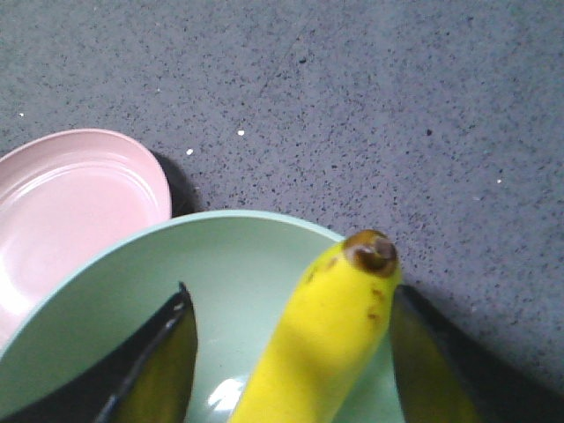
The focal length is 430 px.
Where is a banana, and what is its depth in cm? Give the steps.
Pixel: (333, 322)
Edge pixels: (281, 315), (369, 359)
Size in pixels = sqrt((369 - 281)^2 + (359 - 315)^2) = 98 px
Actual size: about 3.5 cm
Distance = focal length * actual size / size in pixels = 430 * 3.5 / 98 = 15.4 cm
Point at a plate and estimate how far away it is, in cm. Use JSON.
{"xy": [81, 189], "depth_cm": 34.2}
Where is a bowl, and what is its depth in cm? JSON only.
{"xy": [240, 260], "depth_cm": 20.2}
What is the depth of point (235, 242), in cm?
19.5
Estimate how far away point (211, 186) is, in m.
0.324
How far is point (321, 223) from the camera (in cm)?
29.0
